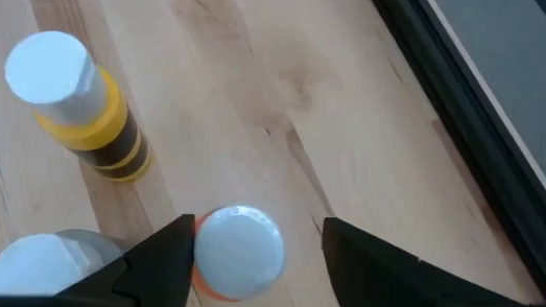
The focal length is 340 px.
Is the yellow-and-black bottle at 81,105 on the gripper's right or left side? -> Relative to my fingers, the yellow-and-black bottle at 81,105 is on my left.
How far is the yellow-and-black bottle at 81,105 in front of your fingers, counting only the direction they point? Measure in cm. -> Measured along the approach axis, the fingertips are short of the yellow-and-black bottle at 81,105 by 2.2 centimetres.
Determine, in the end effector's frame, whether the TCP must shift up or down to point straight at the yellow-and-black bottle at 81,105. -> To aim directly at the yellow-and-black bottle at 81,105, the end effector must shift, in its own frame, up.
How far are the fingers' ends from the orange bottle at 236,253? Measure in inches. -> The separation between the fingertips and the orange bottle at 236,253 measures 0.6 inches.
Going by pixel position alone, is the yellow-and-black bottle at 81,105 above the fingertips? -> Yes.
